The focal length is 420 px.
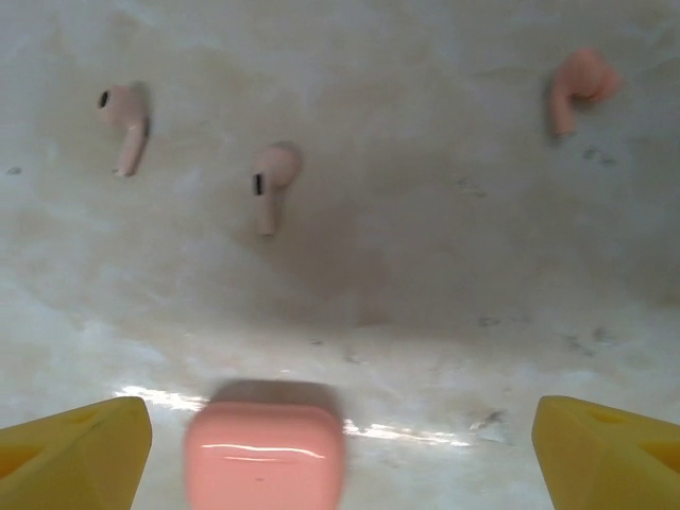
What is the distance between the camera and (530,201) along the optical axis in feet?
0.537

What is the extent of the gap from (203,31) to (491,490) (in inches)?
8.49

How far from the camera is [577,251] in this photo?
6.46 inches

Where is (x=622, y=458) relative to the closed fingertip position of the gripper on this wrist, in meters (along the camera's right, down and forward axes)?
(0.044, -0.004, -0.028)

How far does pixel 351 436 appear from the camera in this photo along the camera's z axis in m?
0.167

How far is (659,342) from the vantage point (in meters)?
0.165

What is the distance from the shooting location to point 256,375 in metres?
0.166

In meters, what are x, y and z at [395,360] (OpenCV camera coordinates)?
(0.022, 0.040, 0.166)

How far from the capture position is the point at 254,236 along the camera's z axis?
165mm

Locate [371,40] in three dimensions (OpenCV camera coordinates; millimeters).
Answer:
(12, -85, 162)

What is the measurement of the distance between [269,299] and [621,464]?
0.124 meters

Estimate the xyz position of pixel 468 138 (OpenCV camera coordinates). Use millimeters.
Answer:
(50, -47, 163)

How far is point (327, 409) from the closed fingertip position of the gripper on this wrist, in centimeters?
7.7

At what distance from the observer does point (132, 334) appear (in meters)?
0.166

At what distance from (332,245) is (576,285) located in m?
0.098

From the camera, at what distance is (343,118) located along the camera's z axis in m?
0.163

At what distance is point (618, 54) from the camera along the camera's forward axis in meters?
0.162

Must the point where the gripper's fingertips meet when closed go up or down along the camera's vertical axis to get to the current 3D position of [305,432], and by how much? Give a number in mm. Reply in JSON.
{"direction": "down", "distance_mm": 26}

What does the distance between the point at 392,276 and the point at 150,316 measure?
0.097 m

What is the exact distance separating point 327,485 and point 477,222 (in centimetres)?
11.2

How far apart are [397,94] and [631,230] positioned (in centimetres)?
10.7

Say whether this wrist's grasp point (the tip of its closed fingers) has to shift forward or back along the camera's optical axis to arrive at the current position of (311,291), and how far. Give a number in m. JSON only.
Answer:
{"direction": "forward", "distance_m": 0.072}
